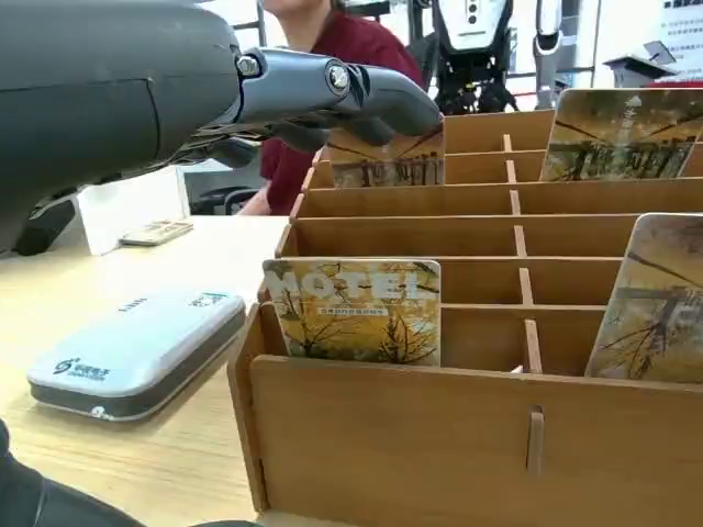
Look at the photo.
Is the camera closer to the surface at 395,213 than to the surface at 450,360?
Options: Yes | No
No
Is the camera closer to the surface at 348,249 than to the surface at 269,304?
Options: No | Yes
No
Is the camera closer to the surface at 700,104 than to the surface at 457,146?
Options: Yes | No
Yes
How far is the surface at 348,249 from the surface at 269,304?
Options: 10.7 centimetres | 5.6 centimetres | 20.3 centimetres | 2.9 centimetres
5.6 centimetres
